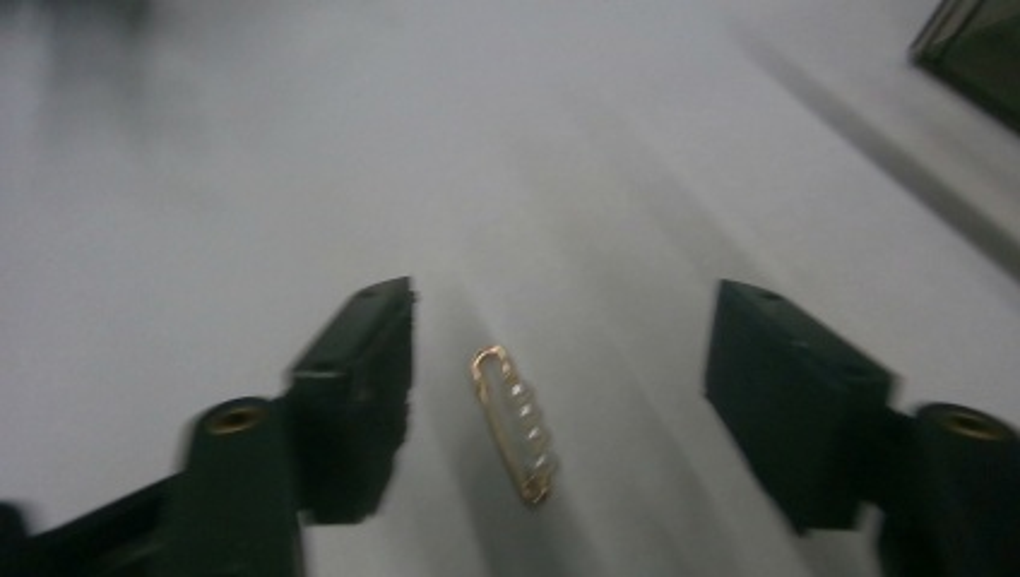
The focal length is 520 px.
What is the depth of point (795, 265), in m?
0.141
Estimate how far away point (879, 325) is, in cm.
13.1
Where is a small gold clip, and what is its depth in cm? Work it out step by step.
Position in the image: (516, 421)
Edge pixels: (485, 346), (546, 498)
Size in the image = sqrt((546 - 485)^2 + (498 - 346)^2) = 164 px
True size: about 3.9 cm
Distance from the camera = focal length * true size / size in the image = 520 * 3.9 / 164 = 12.4 cm
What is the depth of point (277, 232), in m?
0.160
